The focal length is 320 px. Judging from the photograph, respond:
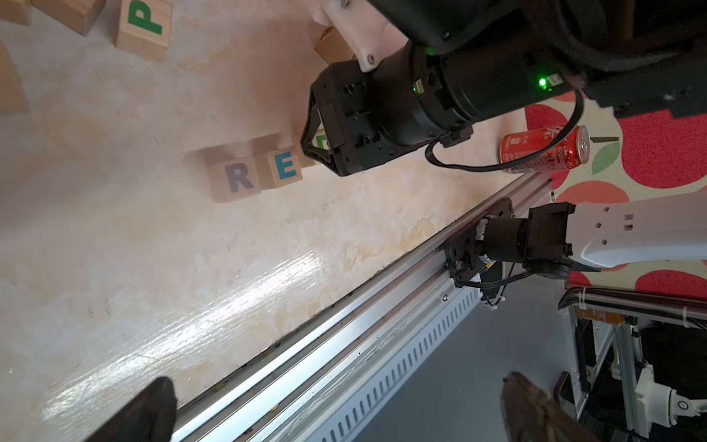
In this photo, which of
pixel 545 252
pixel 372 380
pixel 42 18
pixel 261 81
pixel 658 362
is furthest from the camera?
pixel 658 362

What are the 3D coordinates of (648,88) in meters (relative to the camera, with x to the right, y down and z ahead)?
(0.096, -0.041, 0.110)

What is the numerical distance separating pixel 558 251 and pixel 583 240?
3.1 cm

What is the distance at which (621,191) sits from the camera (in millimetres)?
645

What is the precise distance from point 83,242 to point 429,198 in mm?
374

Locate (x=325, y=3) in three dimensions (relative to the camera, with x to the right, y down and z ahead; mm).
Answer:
(-19, -132, 202)

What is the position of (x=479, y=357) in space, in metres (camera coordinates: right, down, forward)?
(0.195, 0.200, 0.532)

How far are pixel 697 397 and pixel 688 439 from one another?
13.3cm

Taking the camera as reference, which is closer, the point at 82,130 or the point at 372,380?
the point at 82,130

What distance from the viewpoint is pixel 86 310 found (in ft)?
0.68

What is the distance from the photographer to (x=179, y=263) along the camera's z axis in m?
0.24

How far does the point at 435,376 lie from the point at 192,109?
0.43 metres

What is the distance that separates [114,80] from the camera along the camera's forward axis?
0.21 meters

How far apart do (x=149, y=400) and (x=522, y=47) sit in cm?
17.8

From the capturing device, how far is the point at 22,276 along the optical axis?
18.5 cm

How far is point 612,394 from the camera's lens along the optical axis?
1161 millimetres

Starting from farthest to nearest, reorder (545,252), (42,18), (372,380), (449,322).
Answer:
1. (449,322)
2. (545,252)
3. (372,380)
4. (42,18)

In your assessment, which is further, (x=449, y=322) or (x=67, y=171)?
(x=449, y=322)

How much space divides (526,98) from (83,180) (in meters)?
0.27

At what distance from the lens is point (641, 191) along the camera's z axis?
2.046ft

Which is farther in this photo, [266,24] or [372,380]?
[372,380]

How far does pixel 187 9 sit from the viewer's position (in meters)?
0.24

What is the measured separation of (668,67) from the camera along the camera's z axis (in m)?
0.10
